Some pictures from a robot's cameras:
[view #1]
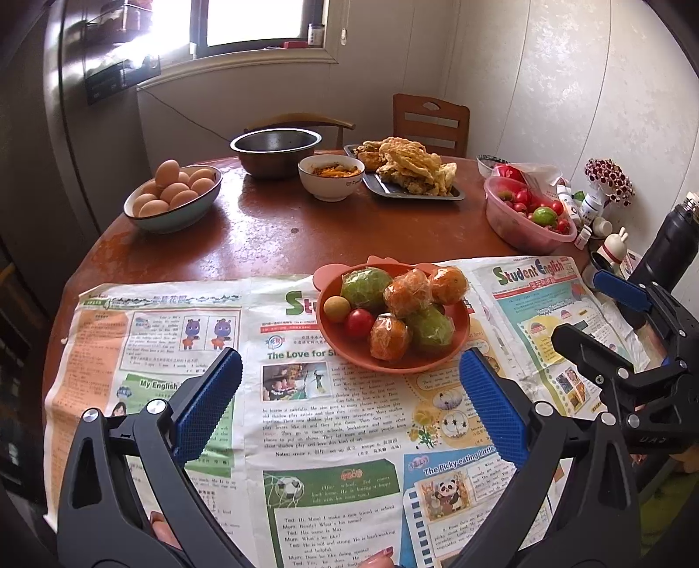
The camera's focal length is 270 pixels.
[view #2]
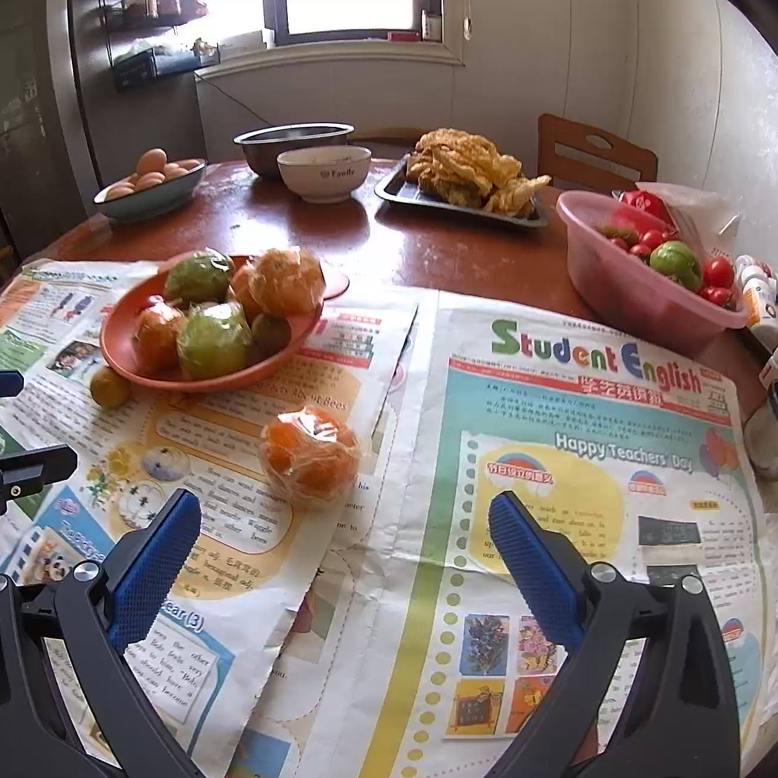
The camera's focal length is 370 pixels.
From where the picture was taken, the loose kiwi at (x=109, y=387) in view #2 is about 18.4 cm away.
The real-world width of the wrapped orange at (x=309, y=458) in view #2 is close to 4.1 cm.
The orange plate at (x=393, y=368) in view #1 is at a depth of 23.9 cm.
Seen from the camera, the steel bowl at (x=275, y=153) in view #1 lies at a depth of 42.8 cm.
